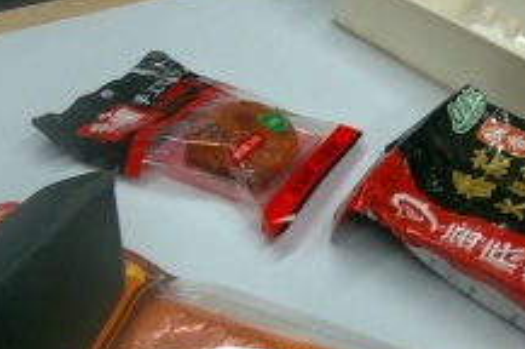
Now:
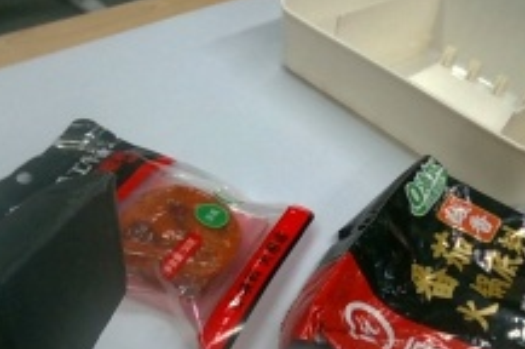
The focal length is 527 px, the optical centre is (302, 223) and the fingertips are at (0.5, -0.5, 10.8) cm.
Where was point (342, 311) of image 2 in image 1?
[390, 197]
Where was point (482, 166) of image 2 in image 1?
[520, 94]
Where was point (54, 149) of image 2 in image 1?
[132, 74]
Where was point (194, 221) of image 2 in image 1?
[258, 125]
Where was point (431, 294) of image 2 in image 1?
[471, 195]
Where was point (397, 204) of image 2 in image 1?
[440, 123]
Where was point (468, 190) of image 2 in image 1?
[506, 114]
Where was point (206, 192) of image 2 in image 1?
[268, 107]
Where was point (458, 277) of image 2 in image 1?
[496, 182]
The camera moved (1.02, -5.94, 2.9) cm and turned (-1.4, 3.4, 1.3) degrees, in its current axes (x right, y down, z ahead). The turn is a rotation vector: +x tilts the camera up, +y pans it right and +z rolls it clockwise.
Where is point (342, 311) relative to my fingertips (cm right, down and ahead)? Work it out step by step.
Match in image 1: (390, 197)
Lens distortion: small
Without the rotation = (390, 197) rotated by (1.4, -3.4, -1.3) degrees = (357, 183)
Parallax in y = 183 - 311 = -128 px
Pixels from centre = 183 - 223 = -40 px
Depth = (focal length · move down - pixels from centre · move ahead) / parallax = (527 · (-5.94) - (-40) · 2.9) / (-128) = (-3130.38 - (-116)) / (-128) = -3014.38 / (-128) = 23.5 cm
Right of the camera = (x - centre x) · depth / focal length = (342 - 302) · 23.5 / 527 = 1.8 cm
Down from the camera = (y - centre y) · depth / focal length = (311 - 223) · 23.5 / 527 = 3.9 cm
From the fingertips = (right, down, depth) - fingertips = (1.8, 3.9, 23.5) - (0.5, -0.5, 10.8) = (1.3, 4.4, 12.7) cm
Between the fingers? no
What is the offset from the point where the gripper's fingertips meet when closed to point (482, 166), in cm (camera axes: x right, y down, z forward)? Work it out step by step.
Match in image 1: (520, 94)
Lens distortion: small
Without the rotation = (520, 94) rotated by (1.4, -3.4, -1.3) degrees = (482, 79)
Parallax in y = 79 - 166 = -87 px
Pixels from centre = 79 - 223 = -144 px
Depth = (focal length · move down - pixels from centre · move ahead) / parallax = (527 · (-5.94) - (-144) · 2.9) / (-87) = (-3130.38 - (-417.6)) / (-87) = -2712.78 / (-87) = 31.2 cm
Right of the camera = (x - centre x) · depth / focal length = (482 - 302) · 31.2 / 527 = 10.7 cm
Down from the camera = (y - centre y) · depth / focal length = (166 - 223) · 31.2 / 527 = -3.4 cm
From the fingertips = (right, down, depth) - fingertips = (10.7, -3.4, 31.2) - (0.5, -0.5, 10.8) = (10.2, -2.9, 20.4) cm
Between the fingers? no
